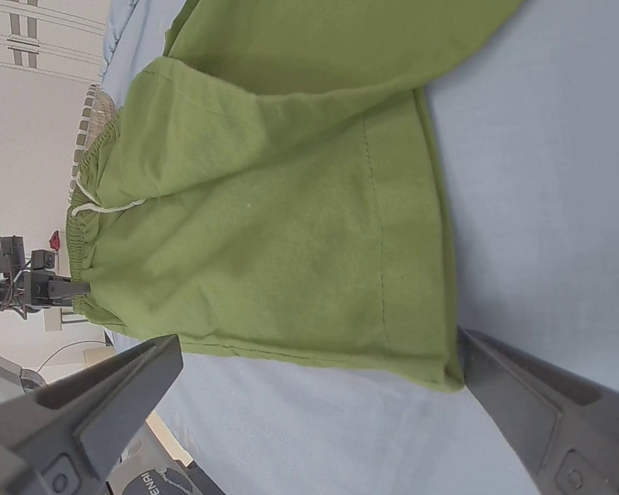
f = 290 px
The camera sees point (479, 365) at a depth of 7.7 cm.
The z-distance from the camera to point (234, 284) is 13.7 cm.
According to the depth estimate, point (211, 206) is 15.6 cm from the camera.
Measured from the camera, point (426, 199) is 8.6 cm away.
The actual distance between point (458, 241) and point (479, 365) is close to 3.8 cm.
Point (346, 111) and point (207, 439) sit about 26.3 cm from each other.
